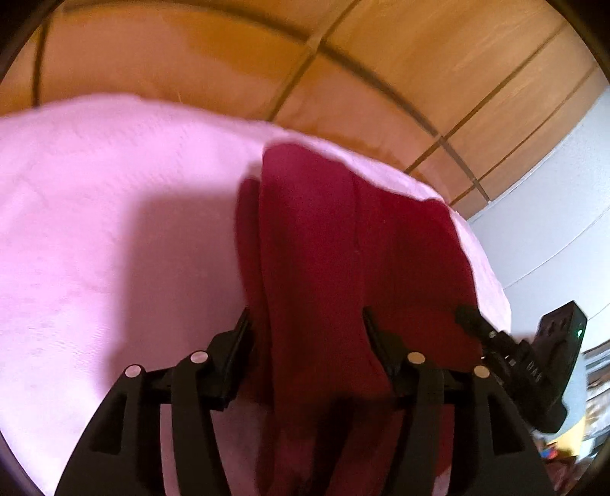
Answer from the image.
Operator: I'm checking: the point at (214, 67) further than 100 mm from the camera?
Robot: Yes.
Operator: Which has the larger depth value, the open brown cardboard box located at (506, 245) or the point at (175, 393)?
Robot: No open brown cardboard box visible.
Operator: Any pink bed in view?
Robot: Yes.
